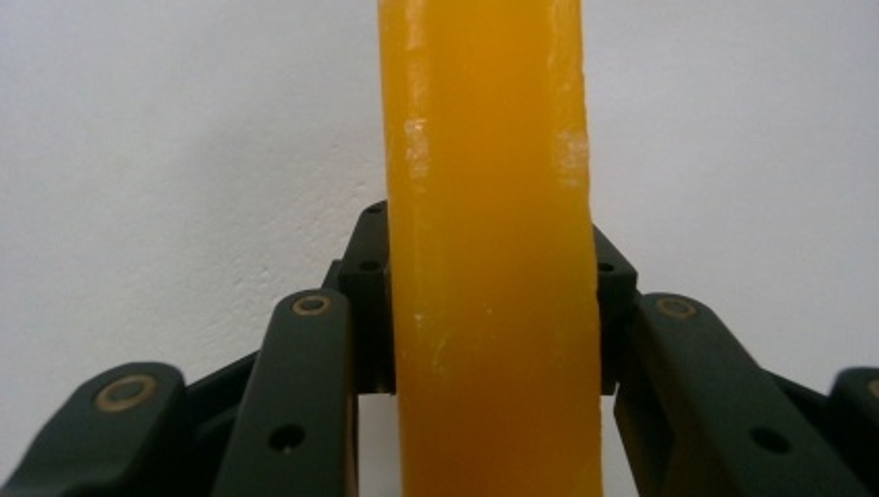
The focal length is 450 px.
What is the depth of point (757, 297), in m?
0.145
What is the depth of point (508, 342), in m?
0.074
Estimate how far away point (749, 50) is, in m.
0.153
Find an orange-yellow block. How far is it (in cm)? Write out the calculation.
Position in the image: (492, 251)
Opposite edges: (393, 252), (591, 243)
Apparent span = sqrt((591 - 393)^2 + (252 - 243)^2) = 198 px
Actual span ≈ 3.4 cm
Distance from the camera = focal length * actual span / apparent span = 450 * 3.4 / 198 = 7.7 cm
